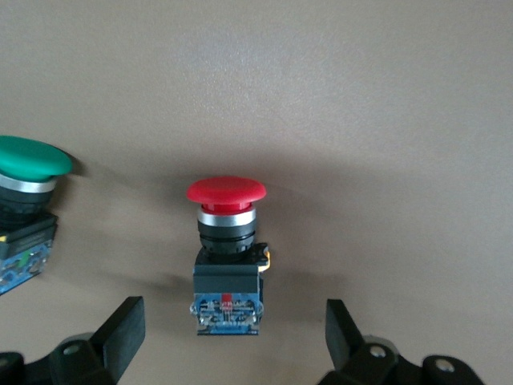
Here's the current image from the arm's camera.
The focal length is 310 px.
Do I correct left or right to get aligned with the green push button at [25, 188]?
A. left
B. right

A

